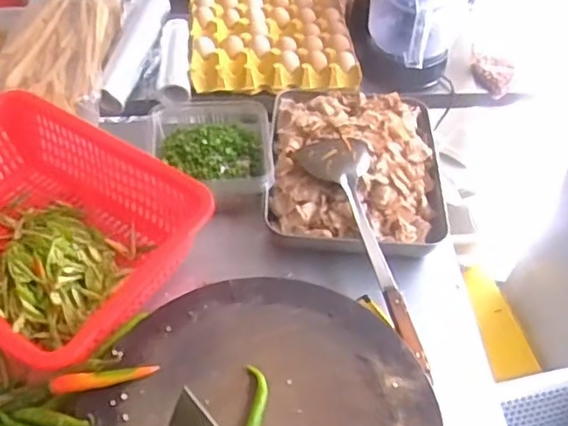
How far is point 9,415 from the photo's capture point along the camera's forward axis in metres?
0.598

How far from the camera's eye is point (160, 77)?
3.453ft

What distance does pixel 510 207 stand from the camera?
1.482 meters

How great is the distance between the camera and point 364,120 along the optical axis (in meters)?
0.885

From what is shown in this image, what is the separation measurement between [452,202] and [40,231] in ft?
3.232

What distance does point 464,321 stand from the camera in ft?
2.402

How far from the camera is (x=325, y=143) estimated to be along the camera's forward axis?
81.3 cm

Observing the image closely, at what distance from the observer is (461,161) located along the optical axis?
1553 mm

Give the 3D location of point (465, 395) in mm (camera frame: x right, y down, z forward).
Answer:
(212, 213, 698)

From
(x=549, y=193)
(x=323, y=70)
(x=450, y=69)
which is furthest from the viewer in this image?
(x=549, y=193)

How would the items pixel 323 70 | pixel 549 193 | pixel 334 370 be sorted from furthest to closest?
pixel 549 193 > pixel 323 70 > pixel 334 370

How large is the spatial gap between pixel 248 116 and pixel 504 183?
0.847 m

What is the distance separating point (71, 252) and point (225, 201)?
0.202m

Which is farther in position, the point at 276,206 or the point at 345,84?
the point at 345,84

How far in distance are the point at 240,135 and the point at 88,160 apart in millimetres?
204

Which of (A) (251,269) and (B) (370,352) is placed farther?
(A) (251,269)

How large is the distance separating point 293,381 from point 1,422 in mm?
279

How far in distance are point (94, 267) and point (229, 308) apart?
0.171 meters

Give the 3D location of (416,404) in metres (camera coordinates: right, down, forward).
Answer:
(0.132, 0.190, 0.597)

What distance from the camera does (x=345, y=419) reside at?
1.931ft

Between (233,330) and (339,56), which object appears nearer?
(233,330)

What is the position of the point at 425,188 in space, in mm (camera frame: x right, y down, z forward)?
(194, -33, 823)

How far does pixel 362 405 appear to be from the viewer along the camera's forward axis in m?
0.597
